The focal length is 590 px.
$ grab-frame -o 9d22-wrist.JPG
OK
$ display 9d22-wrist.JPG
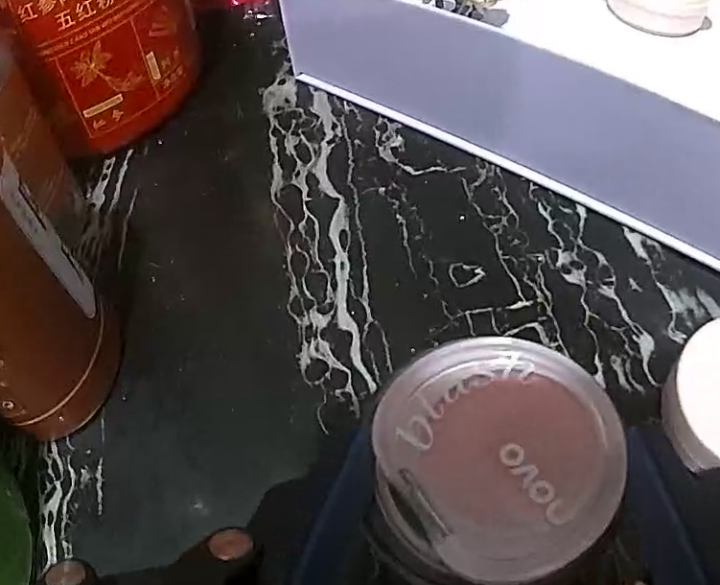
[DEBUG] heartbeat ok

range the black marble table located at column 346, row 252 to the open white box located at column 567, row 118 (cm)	9
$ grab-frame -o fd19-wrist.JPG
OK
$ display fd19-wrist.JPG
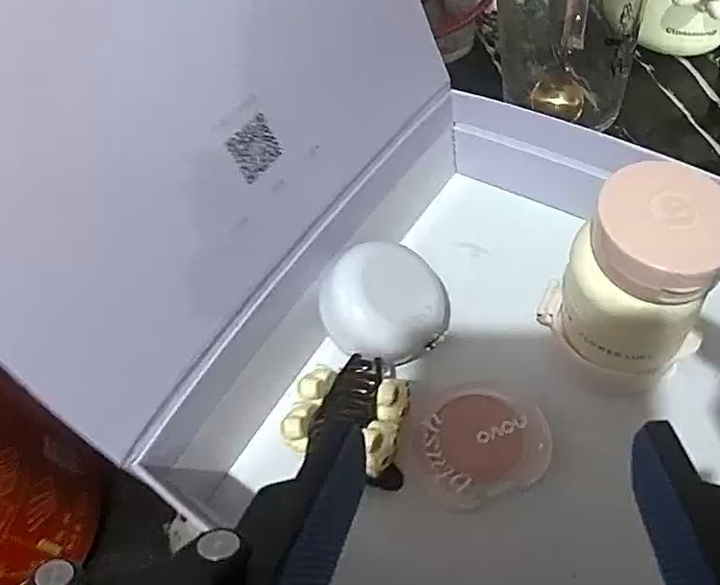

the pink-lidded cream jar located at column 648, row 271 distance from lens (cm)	16
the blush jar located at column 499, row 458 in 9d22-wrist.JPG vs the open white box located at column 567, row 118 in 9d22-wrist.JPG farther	open white box
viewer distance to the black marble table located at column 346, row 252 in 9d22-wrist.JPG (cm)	20
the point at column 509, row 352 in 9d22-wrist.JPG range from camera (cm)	13
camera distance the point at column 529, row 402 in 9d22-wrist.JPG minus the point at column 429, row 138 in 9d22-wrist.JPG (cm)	-11
